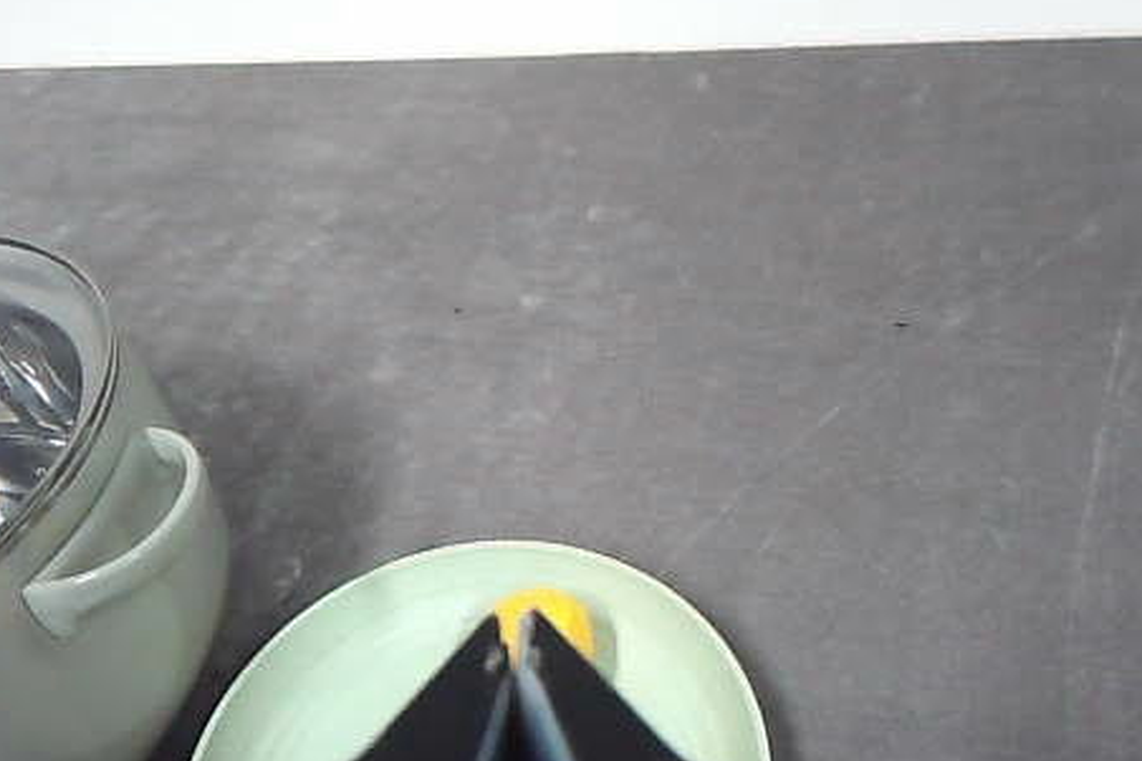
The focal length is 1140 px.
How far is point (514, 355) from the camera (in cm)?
56.8
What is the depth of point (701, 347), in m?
0.548
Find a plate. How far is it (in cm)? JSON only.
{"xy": [347, 666], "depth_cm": 43.7}
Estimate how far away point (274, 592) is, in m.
0.482
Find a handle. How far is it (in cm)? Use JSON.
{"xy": [59, 602], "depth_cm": 34.3}
